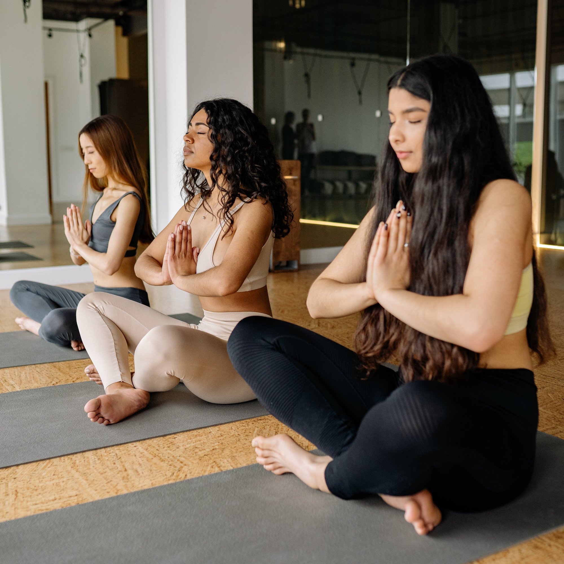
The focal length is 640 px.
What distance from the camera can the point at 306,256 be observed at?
5867 mm

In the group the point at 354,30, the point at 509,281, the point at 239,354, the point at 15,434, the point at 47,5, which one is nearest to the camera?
the point at 509,281

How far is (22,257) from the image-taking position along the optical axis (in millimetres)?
4707

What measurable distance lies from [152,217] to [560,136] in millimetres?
4170

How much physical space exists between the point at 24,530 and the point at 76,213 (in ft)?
5.25

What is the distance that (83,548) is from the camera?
126cm

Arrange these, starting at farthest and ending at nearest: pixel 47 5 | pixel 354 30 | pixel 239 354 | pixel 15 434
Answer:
pixel 354 30
pixel 47 5
pixel 15 434
pixel 239 354

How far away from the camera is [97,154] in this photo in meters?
2.71

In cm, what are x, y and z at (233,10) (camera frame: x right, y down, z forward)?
(-38, -213, 506)

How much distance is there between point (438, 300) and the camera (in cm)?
125

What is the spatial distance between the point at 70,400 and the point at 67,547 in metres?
0.96

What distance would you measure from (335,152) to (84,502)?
190 inches

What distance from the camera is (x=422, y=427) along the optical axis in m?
1.14

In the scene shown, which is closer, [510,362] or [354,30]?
[510,362]

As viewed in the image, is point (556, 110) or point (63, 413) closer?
point (63, 413)

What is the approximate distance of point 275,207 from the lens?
2064 mm

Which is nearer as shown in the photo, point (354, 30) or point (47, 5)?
point (47, 5)

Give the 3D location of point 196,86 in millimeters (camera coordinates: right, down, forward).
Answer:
(-667, -1516, 5004)

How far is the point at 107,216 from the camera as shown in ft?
8.94

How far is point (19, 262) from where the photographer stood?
4711mm

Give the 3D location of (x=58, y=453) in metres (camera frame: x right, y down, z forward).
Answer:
(-0.60, 0.46, 1.74)

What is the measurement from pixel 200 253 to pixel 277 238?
0.26m

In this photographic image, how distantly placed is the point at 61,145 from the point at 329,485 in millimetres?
3852
